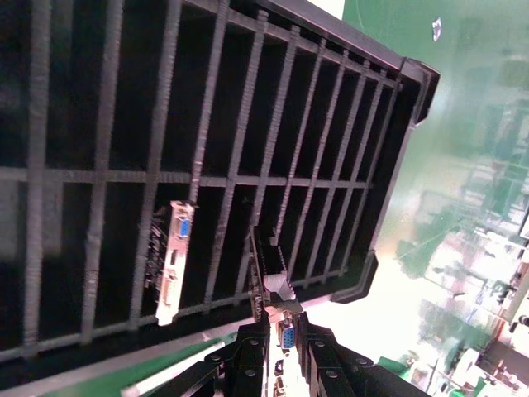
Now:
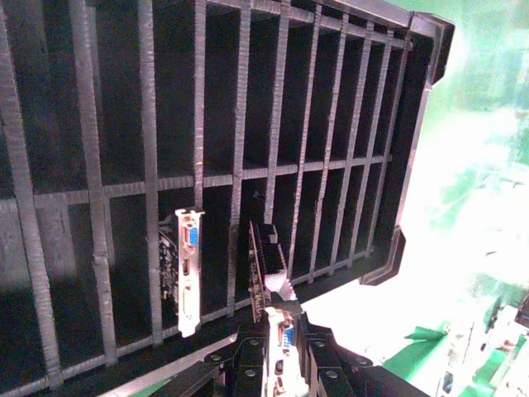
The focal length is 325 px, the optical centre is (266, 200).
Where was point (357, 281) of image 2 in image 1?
[328, 297]
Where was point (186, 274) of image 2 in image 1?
[172, 263]
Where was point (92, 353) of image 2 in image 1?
[68, 331]
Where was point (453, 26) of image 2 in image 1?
[438, 74]
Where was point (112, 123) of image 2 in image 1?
[122, 116]
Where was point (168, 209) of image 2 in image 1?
[162, 202]
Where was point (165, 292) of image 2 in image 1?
[148, 280]
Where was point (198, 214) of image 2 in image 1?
[192, 208]
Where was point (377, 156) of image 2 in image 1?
[360, 182]
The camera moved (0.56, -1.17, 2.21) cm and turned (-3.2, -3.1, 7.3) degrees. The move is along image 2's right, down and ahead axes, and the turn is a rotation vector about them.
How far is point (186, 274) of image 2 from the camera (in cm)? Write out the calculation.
Same point in image 1: (172, 263)
Lens distortion: small
With the camera's turn undone = (172, 263) rotated by (3.2, 3.1, -7.3) degrees = (199, 254)
Disparity in y = 254 - 274 = -20 px
Pixels from centre = 254 - 200 = 54 px
Depth = (focal length × move down - pixels from centre × move ahead) / disparity = (325 × (-1.17) - 54 × 2.21) / (-20) = (-380.25 - 119.34) / (-20) = -499.59 / (-20) = 25.0 cm
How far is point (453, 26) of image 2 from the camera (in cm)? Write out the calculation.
Same point in image 1: (438, 74)
Lens distortion: small
With the camera's turn undone = (438, 74) rotated by (3.2, 3.1, -7.3) degrees = (446, 25)
Disparity in x = 446 - 453 = -7 px, too small to triangulate
Estimated depth ≈ 36.9 cm
